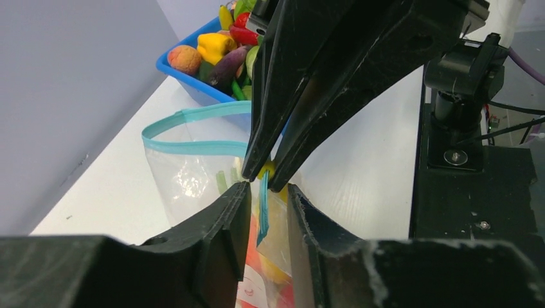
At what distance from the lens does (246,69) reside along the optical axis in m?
0.569

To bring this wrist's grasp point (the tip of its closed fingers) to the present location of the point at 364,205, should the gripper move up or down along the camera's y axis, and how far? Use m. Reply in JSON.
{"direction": "down", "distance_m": 0.054}

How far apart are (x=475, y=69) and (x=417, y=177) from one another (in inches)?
6.26

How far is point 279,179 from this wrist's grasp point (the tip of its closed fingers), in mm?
15

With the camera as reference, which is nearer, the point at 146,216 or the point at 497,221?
the point at 497,221

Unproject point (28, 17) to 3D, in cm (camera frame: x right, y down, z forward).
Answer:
(-50.4, -28.6, 56.3)

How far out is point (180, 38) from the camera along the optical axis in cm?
92.4

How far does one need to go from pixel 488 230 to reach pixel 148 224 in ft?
1.685

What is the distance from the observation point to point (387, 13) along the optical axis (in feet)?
0.343

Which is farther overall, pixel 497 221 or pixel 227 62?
pixel 227 62

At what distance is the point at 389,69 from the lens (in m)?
0.116

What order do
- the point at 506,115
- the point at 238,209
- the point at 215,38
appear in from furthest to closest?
1. the point at 215,38
2. the point at 506,115
3. the point at 238,209

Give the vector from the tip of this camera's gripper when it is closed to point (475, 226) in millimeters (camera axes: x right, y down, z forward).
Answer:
(253, 69, 194)

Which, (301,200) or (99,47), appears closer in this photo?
(301,200)

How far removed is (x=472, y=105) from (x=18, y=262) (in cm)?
48.3

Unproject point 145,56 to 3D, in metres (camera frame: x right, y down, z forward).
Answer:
(-0.389, -0.299, 0.823)

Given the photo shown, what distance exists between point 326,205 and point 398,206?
0.335 feet

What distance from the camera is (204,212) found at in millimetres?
102

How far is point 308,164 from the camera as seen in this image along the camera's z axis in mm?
481

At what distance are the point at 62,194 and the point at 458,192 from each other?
783 mm

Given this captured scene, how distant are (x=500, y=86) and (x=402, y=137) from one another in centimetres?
14.4

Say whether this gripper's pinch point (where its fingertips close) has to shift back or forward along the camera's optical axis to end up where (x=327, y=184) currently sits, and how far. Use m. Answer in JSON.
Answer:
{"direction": "forward", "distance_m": 0.296}

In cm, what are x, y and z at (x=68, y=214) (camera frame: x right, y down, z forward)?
(-43.3, 12.0, 57.4)

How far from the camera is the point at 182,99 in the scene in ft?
2.418

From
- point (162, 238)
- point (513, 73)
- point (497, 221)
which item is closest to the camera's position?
point (162, 238)

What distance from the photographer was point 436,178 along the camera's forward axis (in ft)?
1.307

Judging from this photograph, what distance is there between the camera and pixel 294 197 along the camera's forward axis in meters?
0.120
